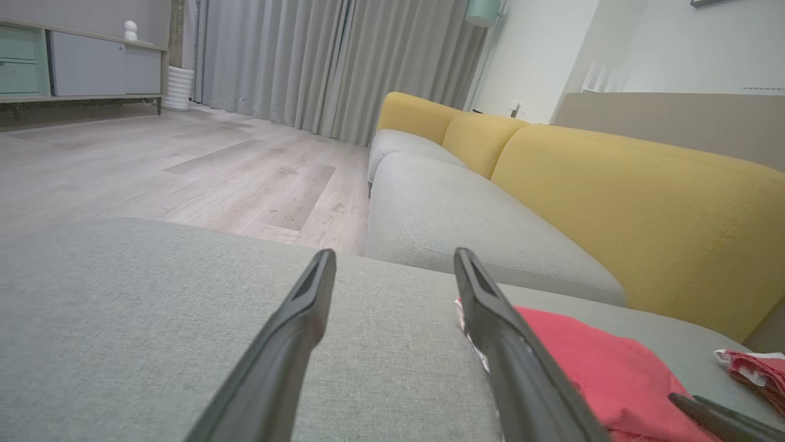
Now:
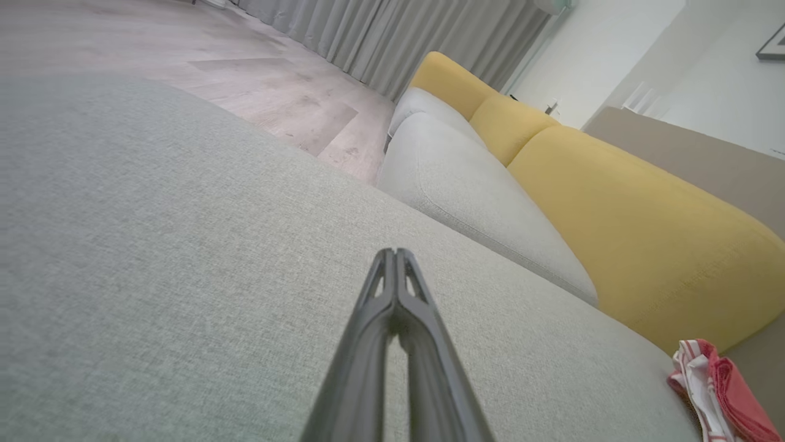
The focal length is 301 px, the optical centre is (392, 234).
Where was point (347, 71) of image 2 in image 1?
[316, 132]
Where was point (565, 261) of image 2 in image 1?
[577, 262]
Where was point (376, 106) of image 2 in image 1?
[351, 156]
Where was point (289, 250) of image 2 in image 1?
hidden
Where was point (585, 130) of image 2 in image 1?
[554, 122]
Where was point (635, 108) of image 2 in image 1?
[595, 87]
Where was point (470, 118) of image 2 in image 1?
[441, 142]
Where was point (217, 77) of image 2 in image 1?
[193, 176]
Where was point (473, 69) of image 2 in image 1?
[432, 96]
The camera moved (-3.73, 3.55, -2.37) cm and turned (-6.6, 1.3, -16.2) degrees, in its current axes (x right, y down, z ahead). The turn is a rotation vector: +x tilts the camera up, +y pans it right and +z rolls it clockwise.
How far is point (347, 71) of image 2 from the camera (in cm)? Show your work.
In image 1: (316, 132)
Lens distortion: small
With the camera's turn undone = (316, 132) rotated by (6.6, -1.3, 16.2) degrees = (343, 72)
Parallax in x = 343 - 347 = -4 px, too small to triangulate
Depth by eye: about 331.1 cm
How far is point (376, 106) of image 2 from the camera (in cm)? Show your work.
In image 1: (351, 156)
Lens distortion: small
With the camera's turn undone = (351, 156) rotated by (6.6, -1.3, 16.2) degrees = (372, 108)
Parallax in x = 372 - 376 = -4 px, too small to triangulate
Depth by eye: about 273.5 cm
